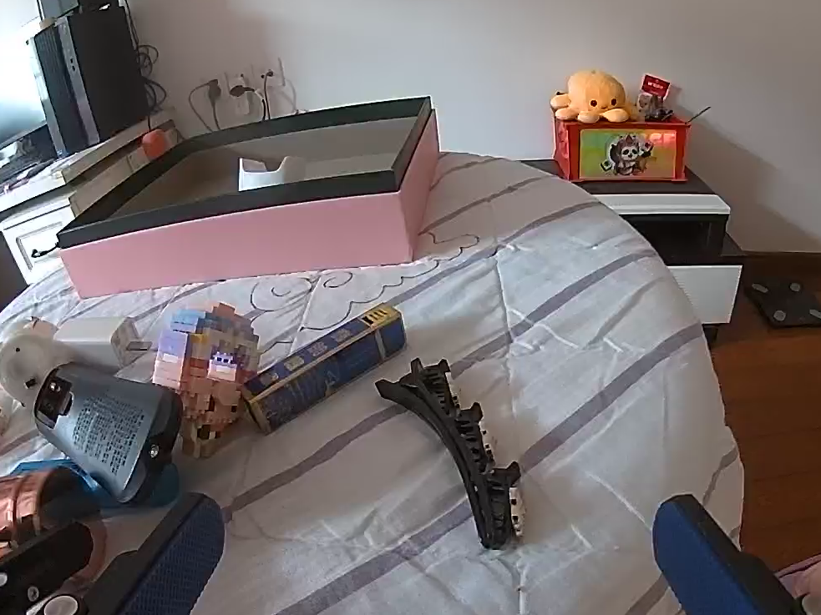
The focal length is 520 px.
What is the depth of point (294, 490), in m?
0.18
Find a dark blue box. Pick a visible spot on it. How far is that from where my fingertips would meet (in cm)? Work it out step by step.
Where the fingertips would meet: pixel (438, 495), depth ≈ 12.9 cm
Dark blue box: pixel (324, 380), depth ≈ 21.9 cm
Ahead = object depth - fingertip depth = 21.9 - 12.9 = 9.0 cm
Right of the fingertips ≈ -4.8 cm
Down from the fingertips ≈ -2.5 cm
Total distance = √(ahead² + right² + down²) = √(9.0² + (-4.8)² + (-2.5)²) = 10.5 cm
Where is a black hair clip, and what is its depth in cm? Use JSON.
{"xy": [462, 442], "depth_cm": 17.6}
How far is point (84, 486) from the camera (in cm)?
16.7
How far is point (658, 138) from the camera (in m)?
1.10
